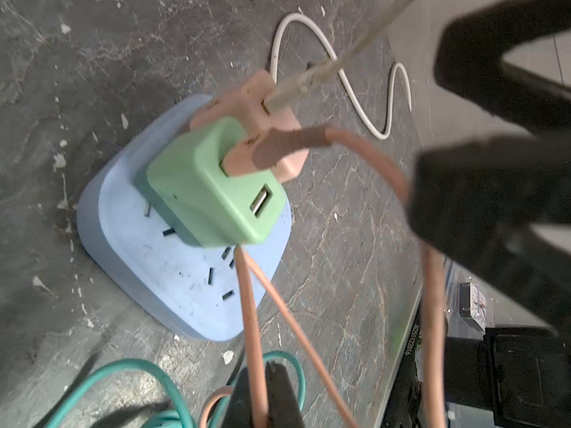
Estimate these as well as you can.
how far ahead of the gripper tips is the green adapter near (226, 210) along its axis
3.0 centimetres.

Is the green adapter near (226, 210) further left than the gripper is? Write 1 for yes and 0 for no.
1

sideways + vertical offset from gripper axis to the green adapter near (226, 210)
Left 1.1 centimetres, then up 4.0 centimetres.

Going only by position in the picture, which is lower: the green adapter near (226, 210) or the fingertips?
The fingertips.

